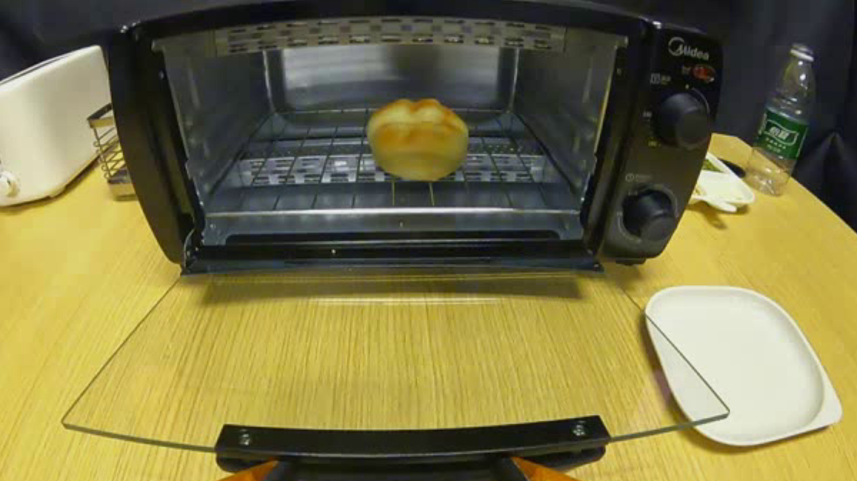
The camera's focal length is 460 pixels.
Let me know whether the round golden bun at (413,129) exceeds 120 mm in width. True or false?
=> False.
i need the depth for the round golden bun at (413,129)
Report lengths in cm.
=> Around 26.7 cm.
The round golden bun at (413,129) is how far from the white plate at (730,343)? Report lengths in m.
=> Somewhere around 0.254 m.
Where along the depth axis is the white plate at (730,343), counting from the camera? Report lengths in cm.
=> It's 23.3 cm away.
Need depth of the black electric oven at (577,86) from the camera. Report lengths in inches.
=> 9.6 in.
